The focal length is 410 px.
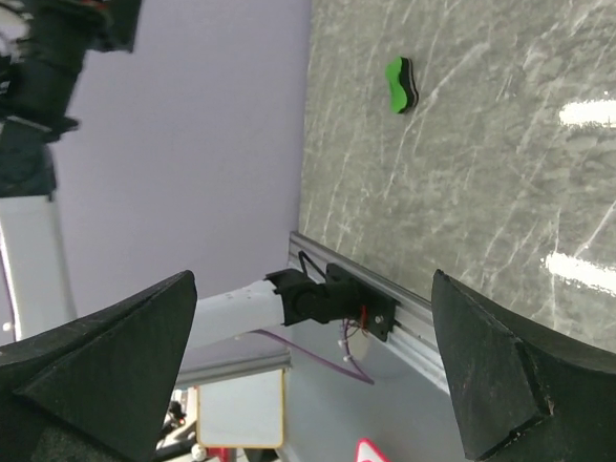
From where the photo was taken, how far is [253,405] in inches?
38.79

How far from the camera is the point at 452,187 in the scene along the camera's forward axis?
48.6cm

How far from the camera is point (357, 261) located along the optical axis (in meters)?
0.692

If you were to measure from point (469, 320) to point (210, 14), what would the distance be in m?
0.824

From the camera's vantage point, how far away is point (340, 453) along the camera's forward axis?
762 millimetres

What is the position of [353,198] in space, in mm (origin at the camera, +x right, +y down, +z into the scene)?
(77, -54, 696)

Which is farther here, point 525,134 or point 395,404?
point 395,404

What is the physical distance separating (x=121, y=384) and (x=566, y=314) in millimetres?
388

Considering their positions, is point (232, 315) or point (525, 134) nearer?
point (525, 134)

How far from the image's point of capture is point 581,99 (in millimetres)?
344

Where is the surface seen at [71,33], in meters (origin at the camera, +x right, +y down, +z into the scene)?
(-0.249, -0.209, 0.440)

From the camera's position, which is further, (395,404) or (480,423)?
(395,404)

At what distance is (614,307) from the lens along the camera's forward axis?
327 mm

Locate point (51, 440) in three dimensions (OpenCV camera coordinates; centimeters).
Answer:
(-4.5, 3.7, 7.5)

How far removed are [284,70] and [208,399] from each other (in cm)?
74.9

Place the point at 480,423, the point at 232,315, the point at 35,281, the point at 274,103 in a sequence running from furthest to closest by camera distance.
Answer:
the point at 274,103 → the point at 232,315 → the point at 35,281 → the point at 480,423

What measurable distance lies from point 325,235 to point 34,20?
1.739ft

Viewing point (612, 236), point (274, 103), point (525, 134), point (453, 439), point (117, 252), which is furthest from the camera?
point (274, 103)

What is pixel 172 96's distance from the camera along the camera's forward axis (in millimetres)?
778

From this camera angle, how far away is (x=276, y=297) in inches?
23.17

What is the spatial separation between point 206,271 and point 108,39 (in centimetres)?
50.6

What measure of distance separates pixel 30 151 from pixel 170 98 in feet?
1.279

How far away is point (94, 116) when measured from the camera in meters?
0.734
